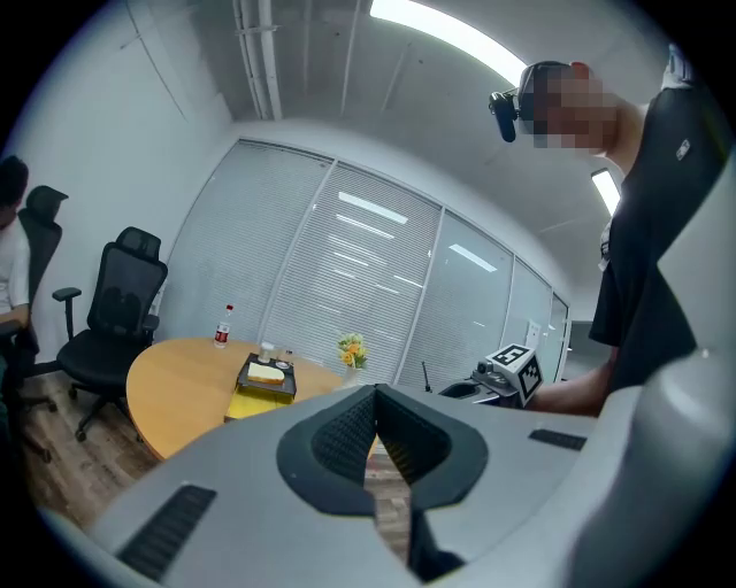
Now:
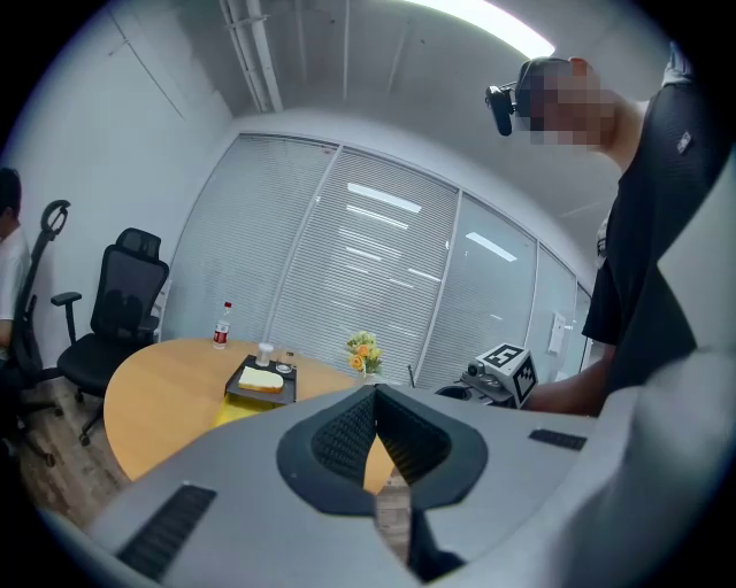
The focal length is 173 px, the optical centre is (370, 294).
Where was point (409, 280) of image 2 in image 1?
[394, 286]
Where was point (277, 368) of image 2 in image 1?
[277, 364]
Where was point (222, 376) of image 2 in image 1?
[231, 371]
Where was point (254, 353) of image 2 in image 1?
[256, 351]
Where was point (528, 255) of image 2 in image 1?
[504, 267]
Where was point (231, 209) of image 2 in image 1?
[228, 213]
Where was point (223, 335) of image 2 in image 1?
[224, 335]
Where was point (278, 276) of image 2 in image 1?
[273, 280]
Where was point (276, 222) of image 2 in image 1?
[272, 229]
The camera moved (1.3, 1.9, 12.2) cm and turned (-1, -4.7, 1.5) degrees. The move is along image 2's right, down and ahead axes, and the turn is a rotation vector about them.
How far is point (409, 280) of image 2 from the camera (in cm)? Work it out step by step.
Same point in image 1: (394, 286)
Lens distortion: small
Without the rotation = (394, 286) rotated by (1, 4.7, -1.5) degrees = (408, 282)
Shift in y = 282 − 280 = 2 px, too small to triangulate
Estimated depth ≈ 122.2 cm
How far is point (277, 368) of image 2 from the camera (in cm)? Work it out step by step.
Same point in image 1: (277, 364)
Lens distortion: too large to triangulate
Estimated depth ≈ 58.7 cm
